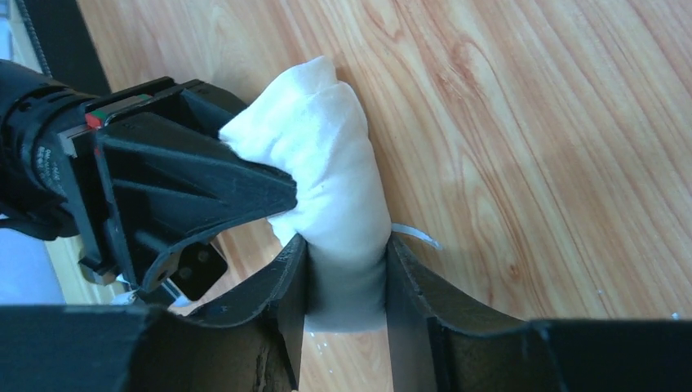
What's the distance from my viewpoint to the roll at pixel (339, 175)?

Around 12.8 centimetres

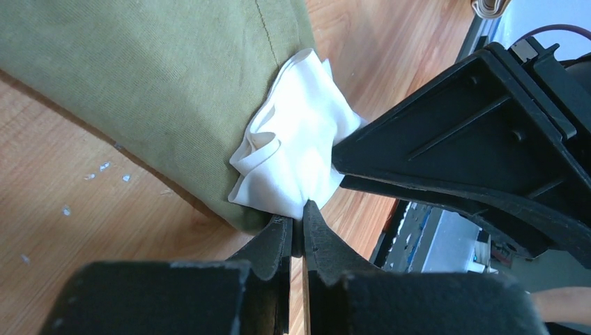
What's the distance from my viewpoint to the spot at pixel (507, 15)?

Around 56.3 centimetres

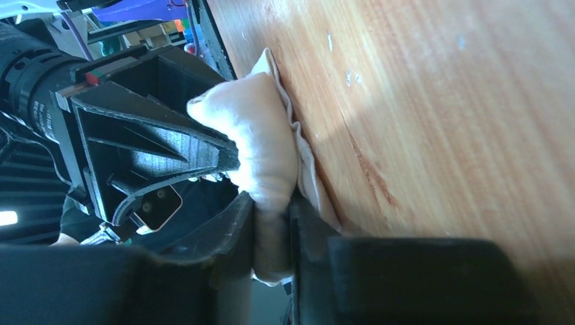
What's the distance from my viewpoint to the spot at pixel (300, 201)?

Around 12.4 centimetres

